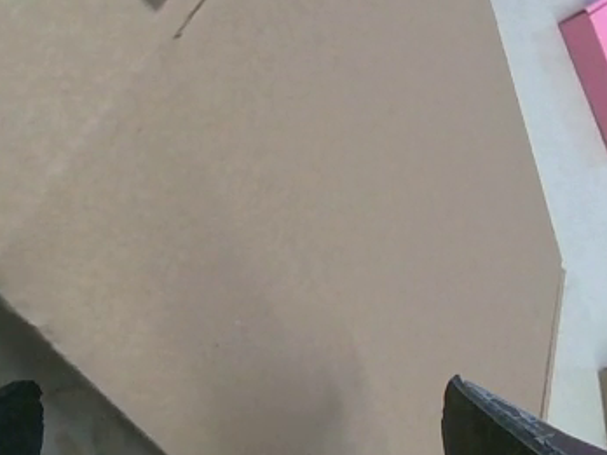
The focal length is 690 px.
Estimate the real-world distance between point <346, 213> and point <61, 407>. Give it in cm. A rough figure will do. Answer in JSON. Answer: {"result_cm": 12}
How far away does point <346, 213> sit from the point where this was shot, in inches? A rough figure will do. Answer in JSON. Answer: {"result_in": 7}
